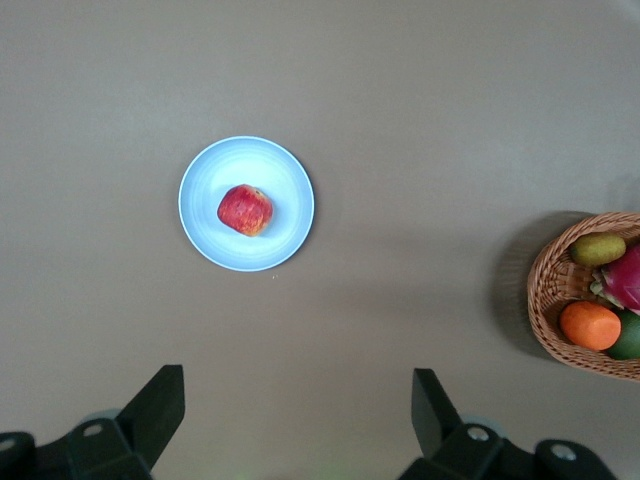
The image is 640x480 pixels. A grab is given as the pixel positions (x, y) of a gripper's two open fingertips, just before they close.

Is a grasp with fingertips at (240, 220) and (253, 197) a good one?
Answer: No

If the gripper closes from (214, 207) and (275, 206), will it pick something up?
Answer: Yes

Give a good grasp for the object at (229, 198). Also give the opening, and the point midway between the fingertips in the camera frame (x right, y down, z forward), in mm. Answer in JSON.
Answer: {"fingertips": [[219, 192], [275, 225]], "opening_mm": 90, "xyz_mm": [-107, -50, 550]}

